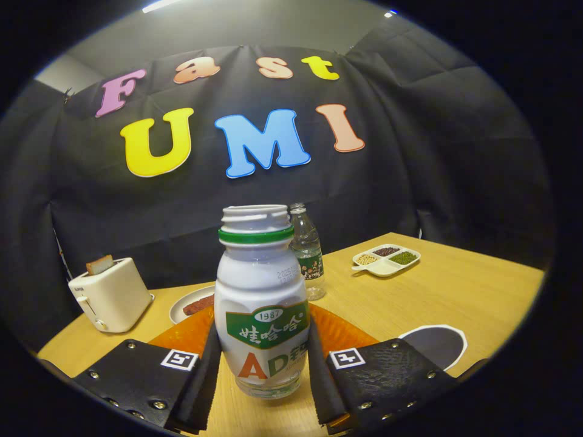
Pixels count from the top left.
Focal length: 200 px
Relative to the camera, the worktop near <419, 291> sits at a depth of 11.9 inches.
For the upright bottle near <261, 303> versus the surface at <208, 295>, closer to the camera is the upright bottle near <261, 303>.
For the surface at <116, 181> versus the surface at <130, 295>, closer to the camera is the surface at <130, 295>.
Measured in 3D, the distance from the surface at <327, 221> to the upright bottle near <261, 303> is 29.3 inches.
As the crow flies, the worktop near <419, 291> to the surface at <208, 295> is 19.2 inches.
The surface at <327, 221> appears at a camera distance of 31.9 inches.
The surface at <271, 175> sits 29.2 inches from the camera.
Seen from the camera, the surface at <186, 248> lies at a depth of 25.2 inches.
